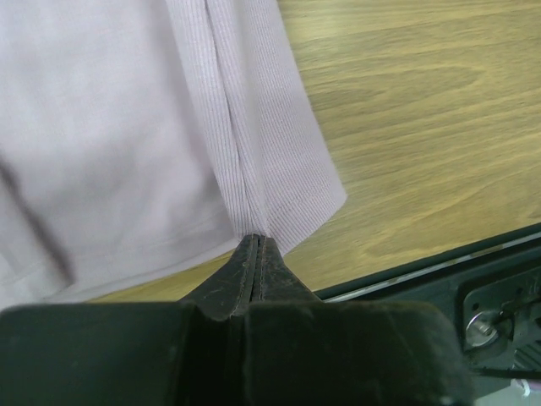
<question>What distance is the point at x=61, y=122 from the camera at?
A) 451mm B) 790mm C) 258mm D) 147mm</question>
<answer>D</answer>
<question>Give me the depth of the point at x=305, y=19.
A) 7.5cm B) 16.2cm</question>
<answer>B</answer>
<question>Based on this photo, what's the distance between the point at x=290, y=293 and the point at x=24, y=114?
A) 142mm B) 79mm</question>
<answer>A</answer>
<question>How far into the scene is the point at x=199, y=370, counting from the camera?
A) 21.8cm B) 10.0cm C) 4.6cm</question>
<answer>C</answer>
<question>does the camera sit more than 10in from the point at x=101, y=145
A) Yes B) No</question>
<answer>B</answer>
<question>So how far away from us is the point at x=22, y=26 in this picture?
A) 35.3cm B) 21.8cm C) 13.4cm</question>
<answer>C</answer>
